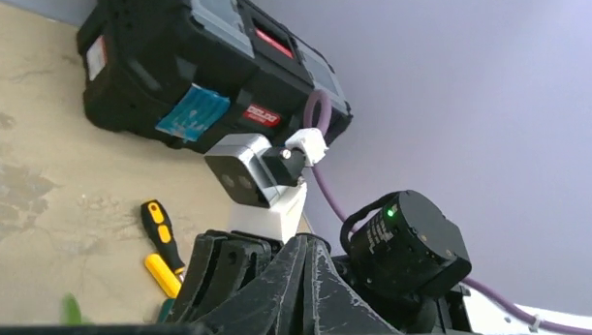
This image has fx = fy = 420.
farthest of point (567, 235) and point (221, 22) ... Point (567, 235).
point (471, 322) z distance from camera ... 12 inches.
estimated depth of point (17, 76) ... 21 inches.
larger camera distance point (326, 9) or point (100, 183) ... Point (326, 9).
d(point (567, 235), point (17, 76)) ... 33 inches.
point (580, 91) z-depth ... 26 inches.
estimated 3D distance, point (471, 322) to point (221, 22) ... 18 inches.
